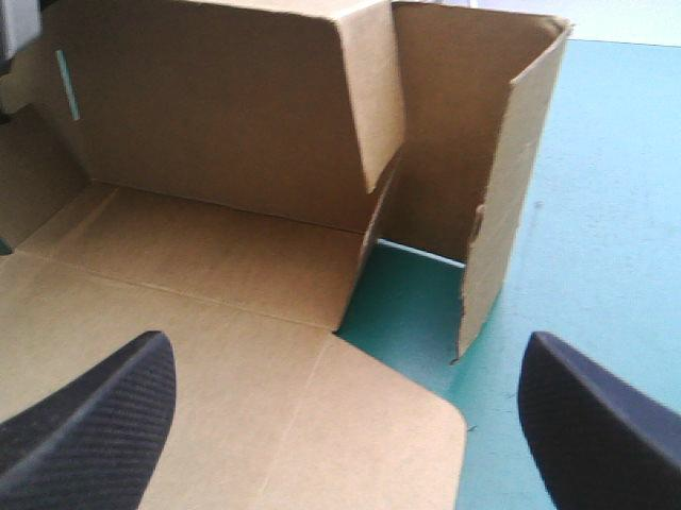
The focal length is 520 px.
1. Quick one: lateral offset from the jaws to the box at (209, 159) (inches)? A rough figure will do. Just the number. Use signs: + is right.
-4
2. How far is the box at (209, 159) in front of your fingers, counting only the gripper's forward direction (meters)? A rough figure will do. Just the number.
0.30
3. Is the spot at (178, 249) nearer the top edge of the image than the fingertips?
yes
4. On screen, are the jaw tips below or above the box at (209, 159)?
below
